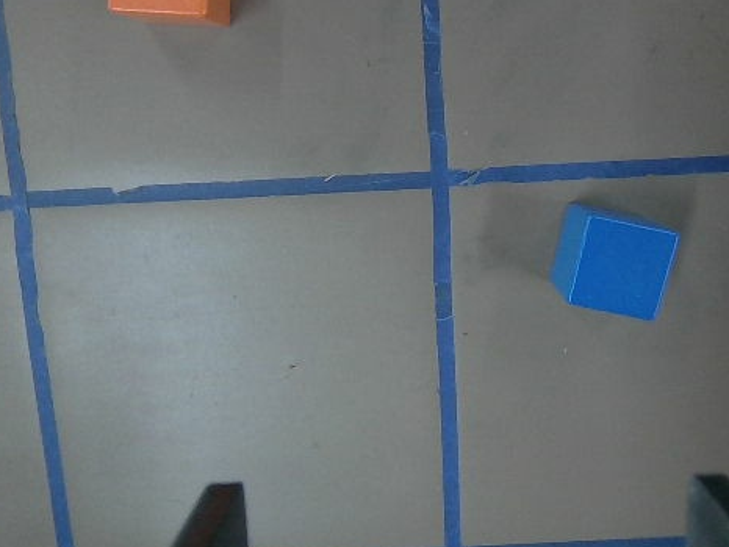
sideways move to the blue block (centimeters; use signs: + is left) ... -9
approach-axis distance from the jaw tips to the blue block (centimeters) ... 22
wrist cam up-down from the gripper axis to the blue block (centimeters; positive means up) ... 2
